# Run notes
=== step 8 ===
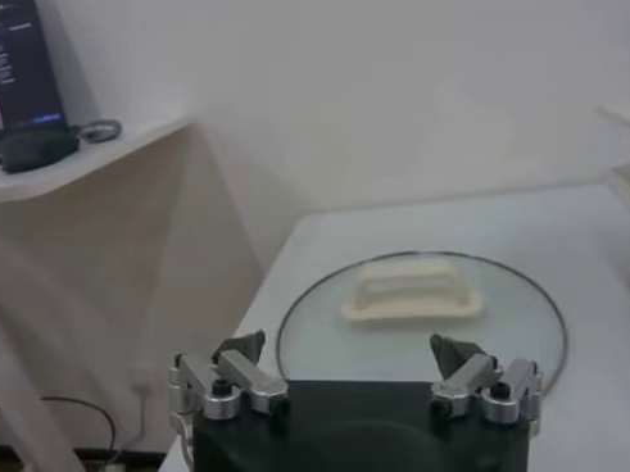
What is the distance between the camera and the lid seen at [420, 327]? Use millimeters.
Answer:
424 millimetres
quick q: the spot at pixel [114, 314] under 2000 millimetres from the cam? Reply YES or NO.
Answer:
YES
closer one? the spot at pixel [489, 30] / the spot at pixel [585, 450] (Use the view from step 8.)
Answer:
The spot at pixel [585, 450]
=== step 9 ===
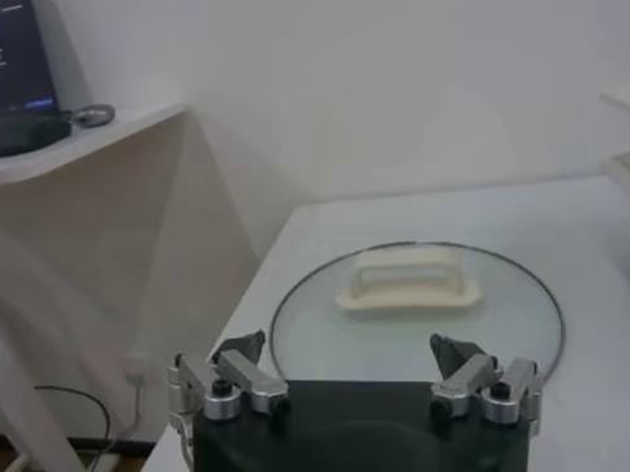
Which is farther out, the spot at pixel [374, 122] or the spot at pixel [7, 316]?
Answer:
The spot at pixel [7, 316]
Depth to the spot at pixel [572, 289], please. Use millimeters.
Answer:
410 millimetres
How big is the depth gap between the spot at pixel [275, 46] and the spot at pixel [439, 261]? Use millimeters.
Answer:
269 millimetres
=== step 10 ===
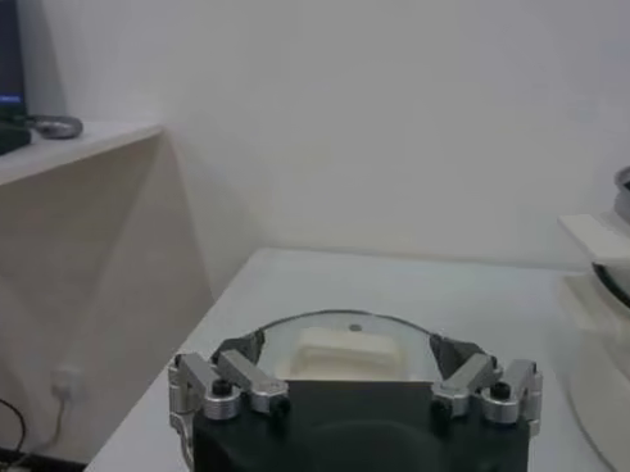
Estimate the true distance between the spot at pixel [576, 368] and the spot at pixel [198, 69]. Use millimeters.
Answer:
640 millimetres
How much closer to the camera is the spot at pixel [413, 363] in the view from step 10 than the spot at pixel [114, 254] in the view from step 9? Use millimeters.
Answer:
480 millimetres
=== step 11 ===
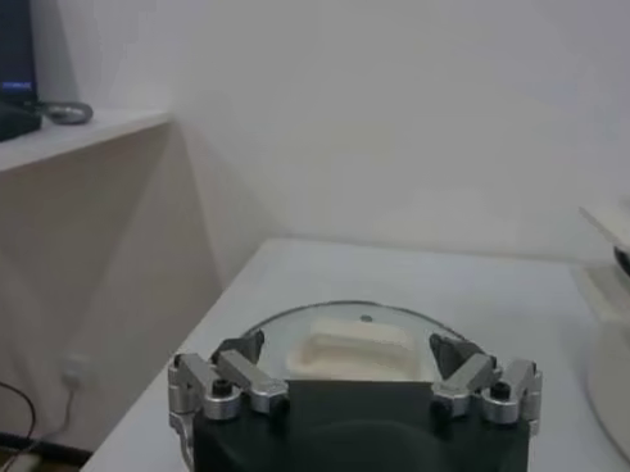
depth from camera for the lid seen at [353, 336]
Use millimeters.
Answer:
378 millimetres
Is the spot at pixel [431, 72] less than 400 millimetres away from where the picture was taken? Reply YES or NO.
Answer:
NO
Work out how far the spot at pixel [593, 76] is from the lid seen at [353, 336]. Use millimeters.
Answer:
471 millimetres
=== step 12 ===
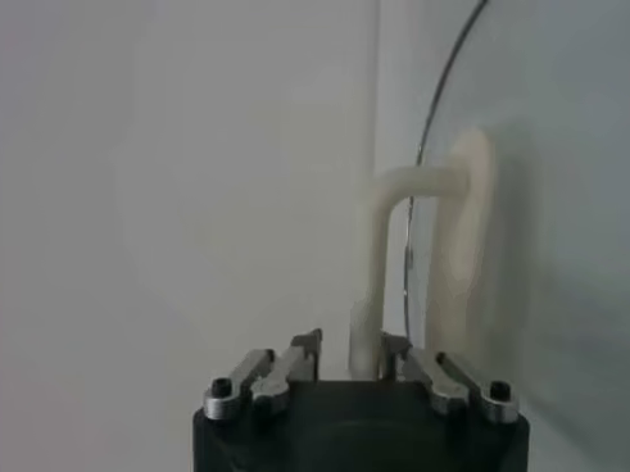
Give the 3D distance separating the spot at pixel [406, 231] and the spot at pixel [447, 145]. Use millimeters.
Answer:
100 millimetres
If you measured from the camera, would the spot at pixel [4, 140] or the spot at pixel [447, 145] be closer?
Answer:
The spot at pixel [447, 145]
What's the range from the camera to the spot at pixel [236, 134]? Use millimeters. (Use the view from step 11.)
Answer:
693 millimetres
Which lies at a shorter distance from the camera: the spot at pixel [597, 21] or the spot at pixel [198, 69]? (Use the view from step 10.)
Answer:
The spot at pixel [597, 21]
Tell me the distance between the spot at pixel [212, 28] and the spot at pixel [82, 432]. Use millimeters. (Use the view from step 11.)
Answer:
1097 millimetres
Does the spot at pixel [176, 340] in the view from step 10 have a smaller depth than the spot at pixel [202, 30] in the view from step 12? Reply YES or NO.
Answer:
NO
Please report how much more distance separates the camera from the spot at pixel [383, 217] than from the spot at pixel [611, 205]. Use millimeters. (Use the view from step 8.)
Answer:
129 millimetres
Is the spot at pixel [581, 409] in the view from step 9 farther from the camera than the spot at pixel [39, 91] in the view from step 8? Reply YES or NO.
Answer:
NO
